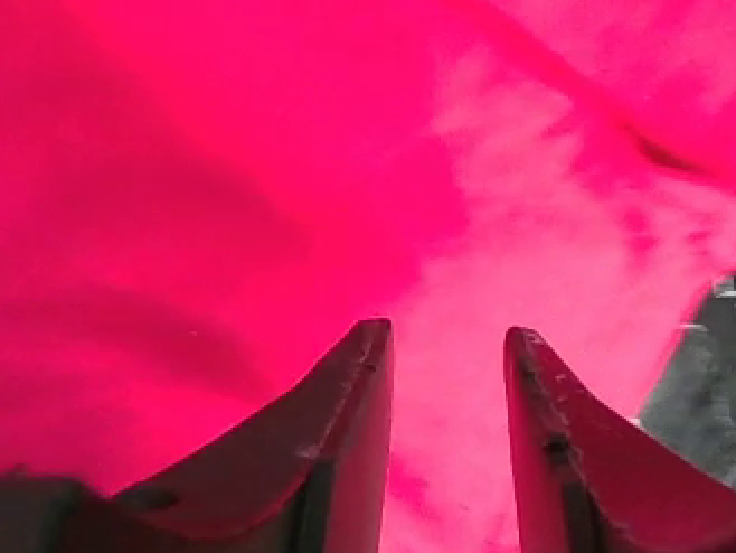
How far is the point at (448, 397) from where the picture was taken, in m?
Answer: 0.193 m
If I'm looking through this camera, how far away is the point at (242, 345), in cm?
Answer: 15.9 cm
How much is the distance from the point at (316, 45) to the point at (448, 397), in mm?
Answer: 85 mm
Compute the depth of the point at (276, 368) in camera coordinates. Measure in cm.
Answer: 16.5 cm
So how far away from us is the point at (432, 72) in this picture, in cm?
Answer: 15.6 cm
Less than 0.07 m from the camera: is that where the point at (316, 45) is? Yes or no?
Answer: No
